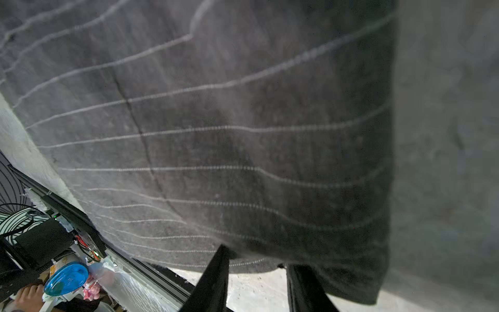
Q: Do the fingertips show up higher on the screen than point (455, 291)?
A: yes
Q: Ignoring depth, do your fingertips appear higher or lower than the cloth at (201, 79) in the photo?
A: lower
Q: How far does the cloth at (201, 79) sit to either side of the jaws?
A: left by 0.6 in
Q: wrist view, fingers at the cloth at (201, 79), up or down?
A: up
